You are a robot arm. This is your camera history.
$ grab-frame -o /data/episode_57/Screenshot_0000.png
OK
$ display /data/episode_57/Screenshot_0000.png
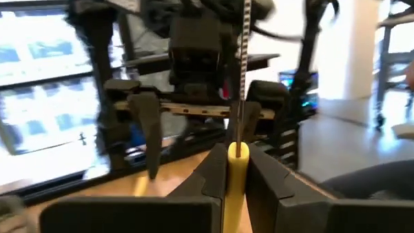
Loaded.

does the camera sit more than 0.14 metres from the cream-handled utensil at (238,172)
No.

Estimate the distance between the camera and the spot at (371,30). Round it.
Approx. 2.7 metres.

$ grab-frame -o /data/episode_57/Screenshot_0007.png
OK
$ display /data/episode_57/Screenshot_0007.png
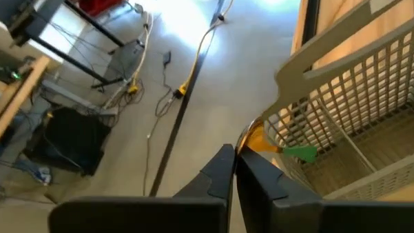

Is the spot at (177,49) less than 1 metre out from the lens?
No.

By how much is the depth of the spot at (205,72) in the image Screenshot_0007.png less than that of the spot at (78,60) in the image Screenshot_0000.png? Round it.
1.0 metres.

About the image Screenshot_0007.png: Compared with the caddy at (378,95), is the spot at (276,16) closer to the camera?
No.

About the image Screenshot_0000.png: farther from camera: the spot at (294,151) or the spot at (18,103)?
The spot at (18,103).

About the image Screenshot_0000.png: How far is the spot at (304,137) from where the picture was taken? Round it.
Approx. 2.2 metres.

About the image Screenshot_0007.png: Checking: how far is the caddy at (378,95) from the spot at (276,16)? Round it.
Approx. 1.6 metres.

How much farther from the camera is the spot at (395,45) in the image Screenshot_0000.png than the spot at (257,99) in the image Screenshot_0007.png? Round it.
0.5 metres.

